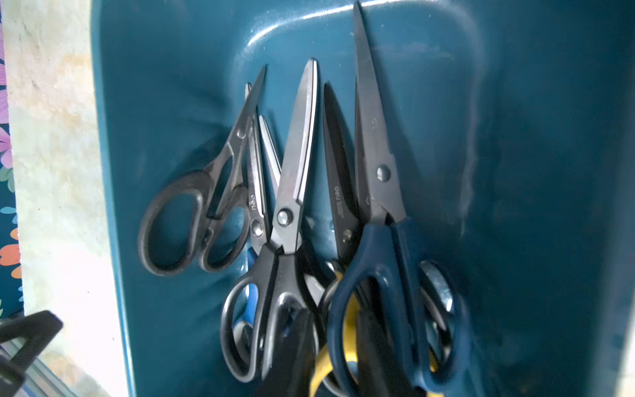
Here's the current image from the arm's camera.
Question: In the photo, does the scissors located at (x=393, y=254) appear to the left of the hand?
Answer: No.

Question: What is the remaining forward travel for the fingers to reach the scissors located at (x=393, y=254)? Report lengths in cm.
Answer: 0.9 cm.

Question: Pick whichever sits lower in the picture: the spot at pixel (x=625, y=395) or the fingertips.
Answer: The spot at pixel (x=625, y=395).

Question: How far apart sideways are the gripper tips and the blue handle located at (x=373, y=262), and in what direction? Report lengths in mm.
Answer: Right by 19 mm.

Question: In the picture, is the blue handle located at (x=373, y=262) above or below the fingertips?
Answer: Above.

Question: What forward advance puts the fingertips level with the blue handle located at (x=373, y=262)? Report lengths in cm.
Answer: 0.7 cm.

